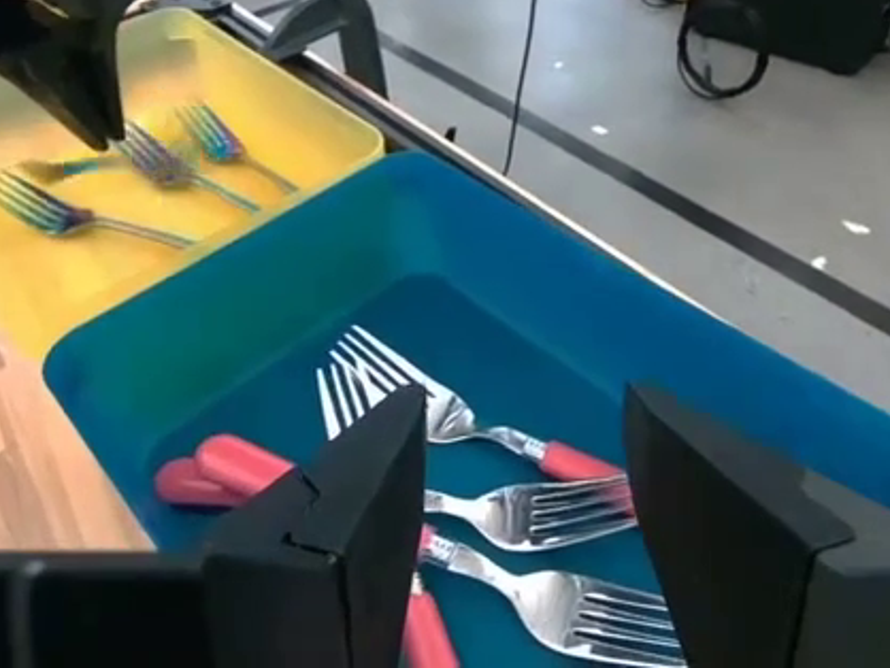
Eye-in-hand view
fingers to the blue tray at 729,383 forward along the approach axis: 13.1 centimetres
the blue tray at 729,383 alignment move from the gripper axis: Right: 8.6 centimetres, down: 6.6 centimetres
